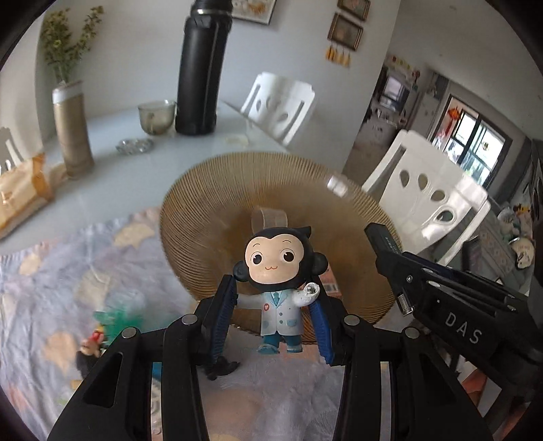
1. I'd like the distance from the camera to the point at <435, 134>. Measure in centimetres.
Roughly 364.2 cm.
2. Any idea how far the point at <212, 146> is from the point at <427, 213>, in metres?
Somewhere around 0.606 m.
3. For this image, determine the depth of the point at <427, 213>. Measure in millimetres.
It's 473 mm away.
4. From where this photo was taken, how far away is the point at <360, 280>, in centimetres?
Roughly 22.5 cm from the viewpoint.
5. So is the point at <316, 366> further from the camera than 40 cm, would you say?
no
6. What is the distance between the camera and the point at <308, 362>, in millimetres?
170 mm, roughly.
